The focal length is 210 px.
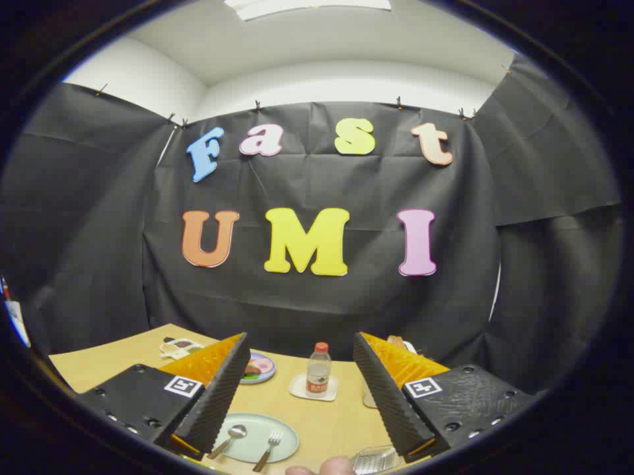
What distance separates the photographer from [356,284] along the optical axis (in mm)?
819

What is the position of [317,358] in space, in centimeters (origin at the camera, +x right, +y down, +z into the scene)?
(0.5, 32.6, 42.4)

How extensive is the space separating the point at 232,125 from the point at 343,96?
2.158 ft

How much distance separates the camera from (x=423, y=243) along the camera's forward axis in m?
0.788

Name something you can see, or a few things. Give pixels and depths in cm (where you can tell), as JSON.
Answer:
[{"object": "spoon", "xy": [234, 433]}, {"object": "red cap", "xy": [321, 347], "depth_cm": 42.2}, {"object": "card", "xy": [180, 346], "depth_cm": 57.1}, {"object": "pale green plate", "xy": [289, 435]}, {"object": "wire cutlery holder", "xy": [374, 458]}, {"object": "white coaster", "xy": [298, 388], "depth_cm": 47.3}]

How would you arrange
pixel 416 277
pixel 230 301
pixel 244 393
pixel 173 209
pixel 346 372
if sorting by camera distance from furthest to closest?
pixel 173 209
pixel 230 301
pixel 416 277
pixel 346 372
pixel 244 393

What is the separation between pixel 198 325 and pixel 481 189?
4.940 ft

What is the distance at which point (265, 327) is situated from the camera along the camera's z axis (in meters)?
0.823

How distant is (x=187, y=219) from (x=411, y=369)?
1.113 m

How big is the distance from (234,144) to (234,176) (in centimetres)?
23.1

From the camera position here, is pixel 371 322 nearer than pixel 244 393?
No

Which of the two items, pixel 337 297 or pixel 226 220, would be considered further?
pixel 226 220

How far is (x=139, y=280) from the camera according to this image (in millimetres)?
843

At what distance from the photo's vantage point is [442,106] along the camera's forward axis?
0.794 metres

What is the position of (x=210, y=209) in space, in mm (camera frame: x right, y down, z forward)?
(-513, -158, 929)

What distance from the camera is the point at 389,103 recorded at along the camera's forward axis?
0.874 meters

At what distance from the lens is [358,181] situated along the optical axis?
890mm

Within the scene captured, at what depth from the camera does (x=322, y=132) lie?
3.046ft
